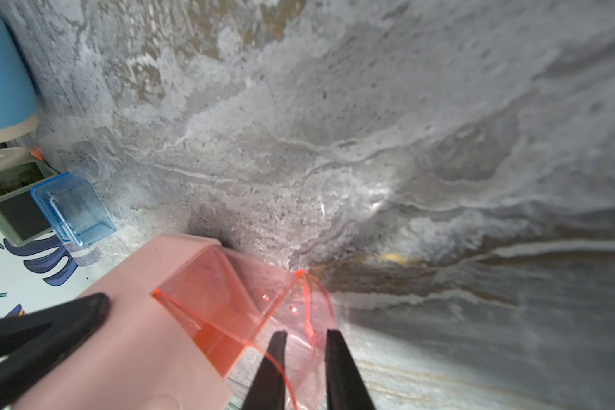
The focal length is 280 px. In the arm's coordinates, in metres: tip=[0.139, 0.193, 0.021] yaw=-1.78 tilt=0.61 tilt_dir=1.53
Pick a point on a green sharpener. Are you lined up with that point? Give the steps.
Green sharpener: pixel (10, 191)
Where the gripper would land if lowered straight down: (332, 316)
Offset right in the picture ≈ -0.328 m
Offset up in the picture ≈ -0.049 m (measured in the arm's xy plane; from this camera angle, the point appears above the landing spot)
Picture right, in the arm's axes = (cos(yaw), sin(yaw)) = (cos(-1.78), sin(-1.78)) = (-0.208, -0.978)
Picture up, in the arm's axes = (-sin(yaw), cos(yaw)) = (0.978, -0.208)
Move = offset right × picture right + offset up × picture up = -0.328 × (-0.208, -0.978) + (-0.049) × (0.978, -0.208) = (0.020, 0.331) m
Goal = tip + move = (0.139, 0.193) + (0.020, 0.331) = (0.159, 0.524) m
Length of the move = √(0.020² + 0.331²) = 0.332 m
Lined up (within 0.02 m)? 0.332 ≥ 0.02, so no
